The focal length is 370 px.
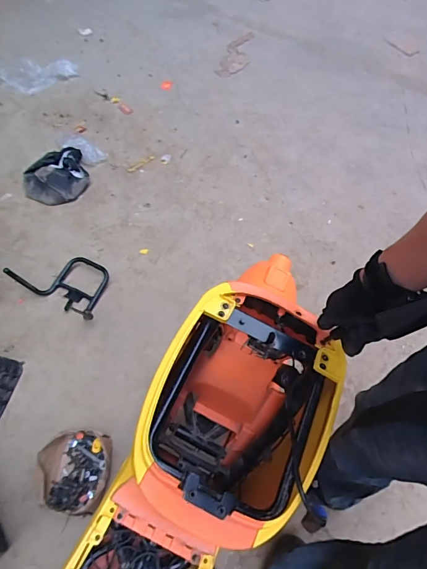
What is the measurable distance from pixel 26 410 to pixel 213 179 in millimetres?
1145

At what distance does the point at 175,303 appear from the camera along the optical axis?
1.30m

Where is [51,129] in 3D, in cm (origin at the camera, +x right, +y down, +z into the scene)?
(-80.5, -76.8, 182.1)

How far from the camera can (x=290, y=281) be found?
0.89 metres

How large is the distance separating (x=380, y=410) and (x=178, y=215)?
1240 mm

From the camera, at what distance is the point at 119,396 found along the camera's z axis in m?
1.14

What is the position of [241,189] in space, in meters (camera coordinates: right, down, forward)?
(0.123, -0.414, 1.604)

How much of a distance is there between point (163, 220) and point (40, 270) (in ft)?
1.67

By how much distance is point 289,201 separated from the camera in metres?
1.57

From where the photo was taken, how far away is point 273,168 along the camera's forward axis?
168.6cm

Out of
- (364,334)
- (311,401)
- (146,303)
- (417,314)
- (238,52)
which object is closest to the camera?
(417,314)

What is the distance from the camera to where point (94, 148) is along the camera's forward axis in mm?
1684

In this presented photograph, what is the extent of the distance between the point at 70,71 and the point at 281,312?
2.12 metres

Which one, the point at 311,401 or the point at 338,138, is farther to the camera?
the point at 338,138

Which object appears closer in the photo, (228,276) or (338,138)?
(228,276)

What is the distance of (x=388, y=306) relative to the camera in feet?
1.47

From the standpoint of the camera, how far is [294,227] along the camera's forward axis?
149.0 cm

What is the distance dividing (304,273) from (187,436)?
79.0 centimetres

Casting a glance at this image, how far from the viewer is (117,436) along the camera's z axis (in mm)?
1069

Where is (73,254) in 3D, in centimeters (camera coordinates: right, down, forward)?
(-53.8, -11.6, 141.7)

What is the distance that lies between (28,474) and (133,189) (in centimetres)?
112.4

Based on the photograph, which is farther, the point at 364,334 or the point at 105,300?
the point at 105,300

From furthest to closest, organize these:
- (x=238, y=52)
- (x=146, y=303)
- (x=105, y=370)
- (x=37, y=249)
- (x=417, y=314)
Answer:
(x=238, y=52)
(x=37, y=249)
(x=146, y=303)
(x=105, y=370)
(x=417, y=314)
